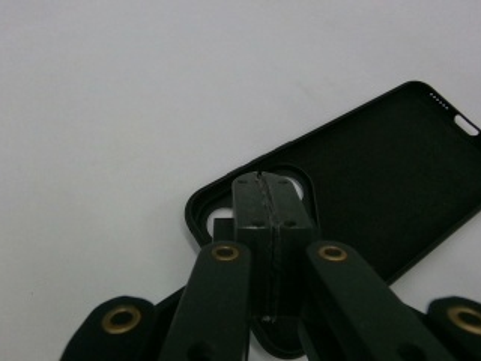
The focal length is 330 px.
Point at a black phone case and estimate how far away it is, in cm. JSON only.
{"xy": [396, 173], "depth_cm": 17.5}
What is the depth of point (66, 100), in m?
0.18
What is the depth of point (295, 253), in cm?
7.7
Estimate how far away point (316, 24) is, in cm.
23.3
